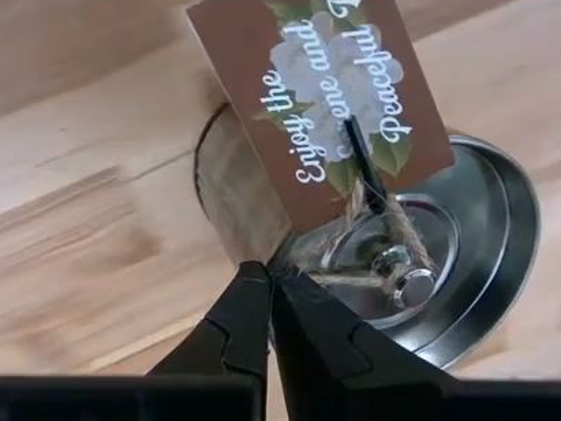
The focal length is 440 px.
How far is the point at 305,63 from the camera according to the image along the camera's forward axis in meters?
0.11

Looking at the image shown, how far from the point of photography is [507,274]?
0.19m

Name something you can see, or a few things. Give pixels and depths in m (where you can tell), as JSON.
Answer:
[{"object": "twine", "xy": [339, 274]}, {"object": "brown printed tag", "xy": [322, 77], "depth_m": 0.113}]

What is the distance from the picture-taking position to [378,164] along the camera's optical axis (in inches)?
4.69

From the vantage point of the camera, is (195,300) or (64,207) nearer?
(64,207)

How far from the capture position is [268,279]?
92 millimetres

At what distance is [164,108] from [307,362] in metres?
0.12

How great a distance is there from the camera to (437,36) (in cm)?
18.0

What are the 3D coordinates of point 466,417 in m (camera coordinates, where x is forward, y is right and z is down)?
(0.037, 0.015, 0.017)

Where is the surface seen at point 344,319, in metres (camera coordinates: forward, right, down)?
(0.075, 0.010, 0.018)

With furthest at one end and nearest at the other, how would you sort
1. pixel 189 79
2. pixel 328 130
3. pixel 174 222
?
pixel 174 222 > pixel 189 79 > pixel 328 130

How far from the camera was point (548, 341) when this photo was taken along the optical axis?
0.30 m

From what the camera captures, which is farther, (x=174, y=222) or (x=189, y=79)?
(x=174, y=222)

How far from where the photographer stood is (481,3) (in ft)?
0.59

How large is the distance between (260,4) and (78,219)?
0.10 meters

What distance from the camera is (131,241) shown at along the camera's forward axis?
0.17m

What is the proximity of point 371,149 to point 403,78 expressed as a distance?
0.02 metres

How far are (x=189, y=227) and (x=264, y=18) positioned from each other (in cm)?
9.5
